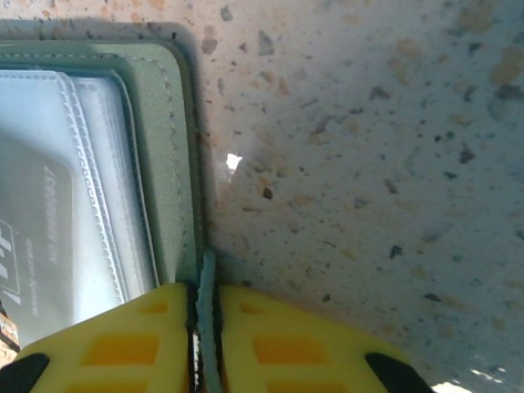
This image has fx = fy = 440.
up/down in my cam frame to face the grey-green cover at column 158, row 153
Up.
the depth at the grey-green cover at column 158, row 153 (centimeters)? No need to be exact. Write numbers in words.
Eight centimetres.
